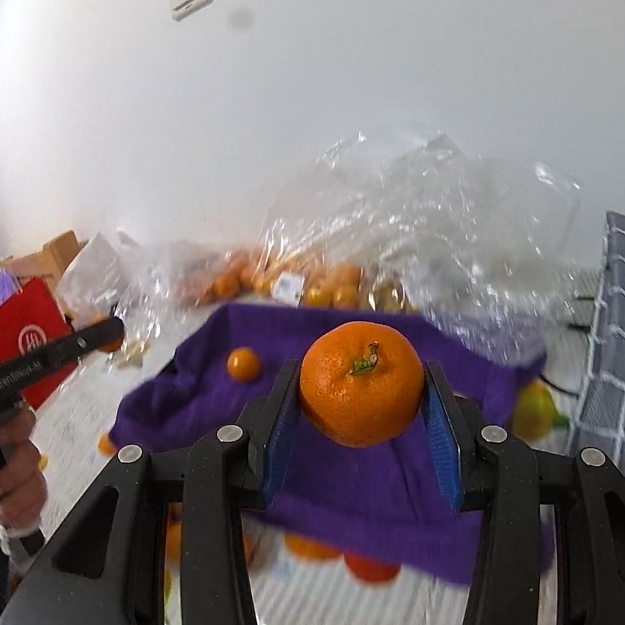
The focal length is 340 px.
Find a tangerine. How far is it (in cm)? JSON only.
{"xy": [362, 370], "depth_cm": 10.1}
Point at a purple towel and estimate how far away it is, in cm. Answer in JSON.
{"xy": [375, 501], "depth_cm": 19.8}
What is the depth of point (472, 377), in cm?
27.0
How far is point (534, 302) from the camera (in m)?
0.274
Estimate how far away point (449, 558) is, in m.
0.137
